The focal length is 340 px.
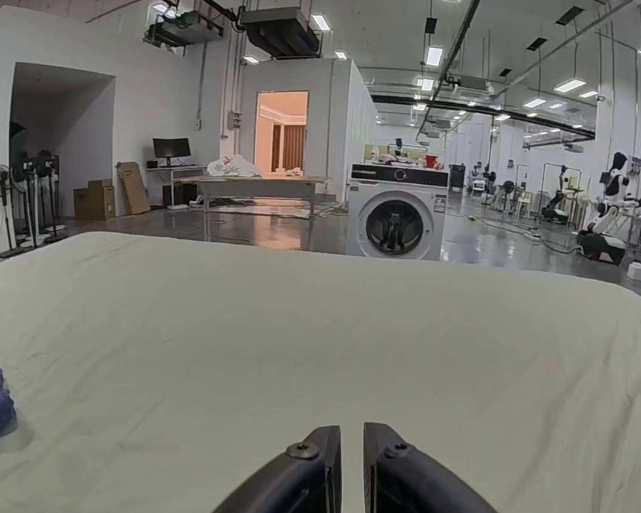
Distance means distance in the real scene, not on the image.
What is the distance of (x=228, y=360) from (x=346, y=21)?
968.4cm

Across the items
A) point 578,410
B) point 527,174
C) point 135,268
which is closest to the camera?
point 578,410

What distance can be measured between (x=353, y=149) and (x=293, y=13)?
3.144 m

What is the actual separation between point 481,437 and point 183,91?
24.532 ft

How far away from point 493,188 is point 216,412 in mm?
7894

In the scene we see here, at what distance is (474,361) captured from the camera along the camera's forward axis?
0.434 m

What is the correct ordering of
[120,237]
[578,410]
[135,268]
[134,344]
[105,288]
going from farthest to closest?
[120,237]
[135,268]
[105,288]
[134,344]
[578,410]

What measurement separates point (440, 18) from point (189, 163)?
702.2cm

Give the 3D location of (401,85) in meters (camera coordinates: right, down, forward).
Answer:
(1.933, -4.357, 7.748)

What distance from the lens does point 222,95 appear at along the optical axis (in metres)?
6.181

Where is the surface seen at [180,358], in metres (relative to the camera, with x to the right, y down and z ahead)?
(-0.197, 0.137, 0.431)

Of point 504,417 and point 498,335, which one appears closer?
point 504,417

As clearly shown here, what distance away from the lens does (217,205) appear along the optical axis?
630.7cm

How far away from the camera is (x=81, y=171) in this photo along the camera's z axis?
495.0 centimetres

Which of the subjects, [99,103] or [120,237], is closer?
[120,237]

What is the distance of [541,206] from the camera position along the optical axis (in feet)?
21.758

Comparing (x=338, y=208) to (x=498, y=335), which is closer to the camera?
(x=498, y=335)

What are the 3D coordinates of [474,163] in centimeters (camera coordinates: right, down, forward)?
(347.3, -218.5, 705.5)

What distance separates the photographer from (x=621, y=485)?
0.184 metres

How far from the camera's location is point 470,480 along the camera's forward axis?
239 millimetres

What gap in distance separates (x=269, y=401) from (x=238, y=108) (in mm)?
7435

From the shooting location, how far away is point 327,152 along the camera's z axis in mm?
6779

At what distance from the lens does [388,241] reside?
212.1 centimetres
